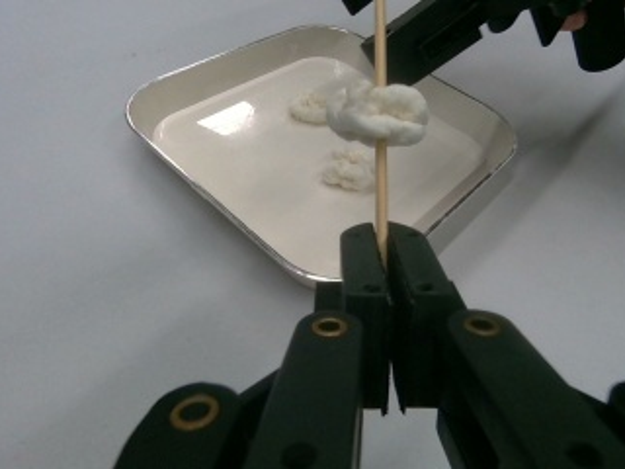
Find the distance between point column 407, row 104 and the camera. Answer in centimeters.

About 11.0 cm

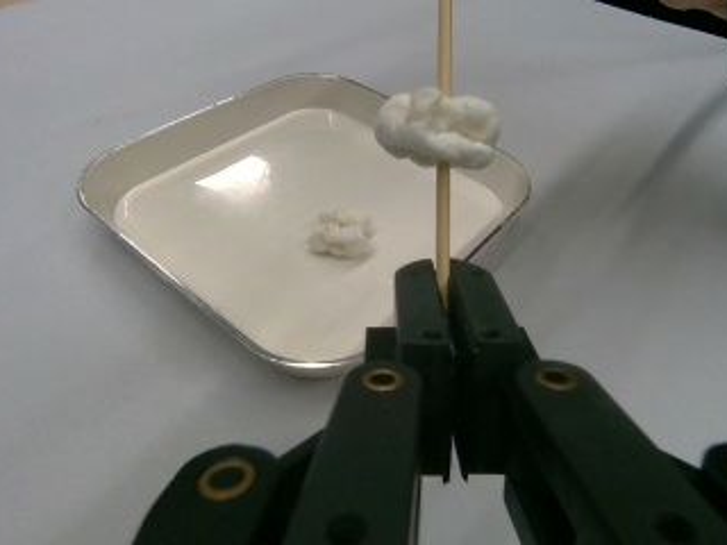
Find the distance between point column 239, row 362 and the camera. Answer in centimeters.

About 16.9 cm

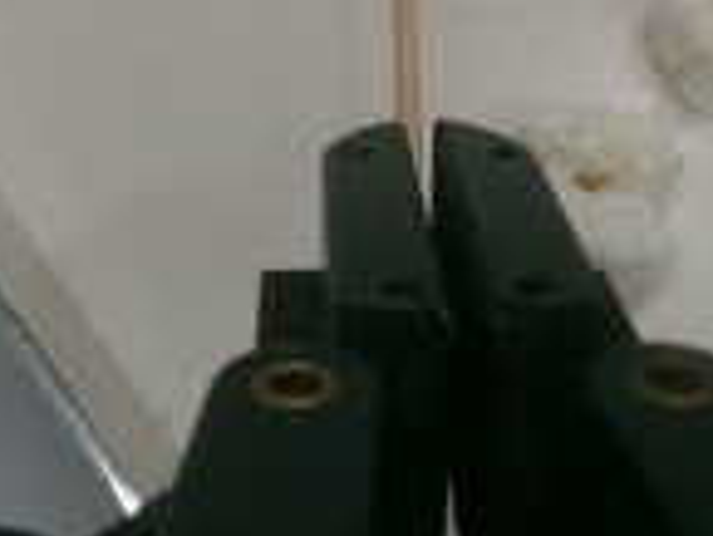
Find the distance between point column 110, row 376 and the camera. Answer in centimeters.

About 12.2 cm

